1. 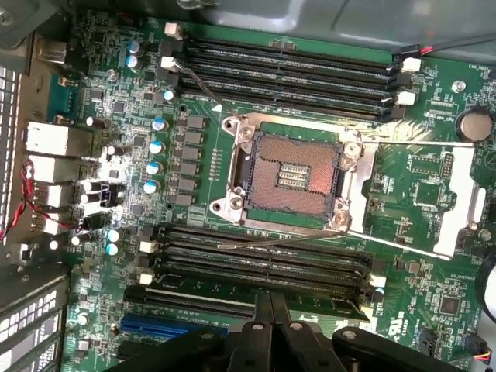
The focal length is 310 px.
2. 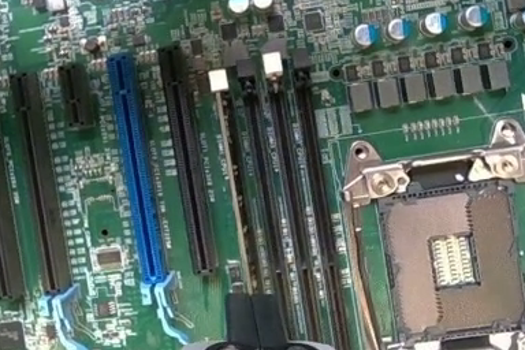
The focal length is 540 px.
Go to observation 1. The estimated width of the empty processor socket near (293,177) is 2.2 inches.
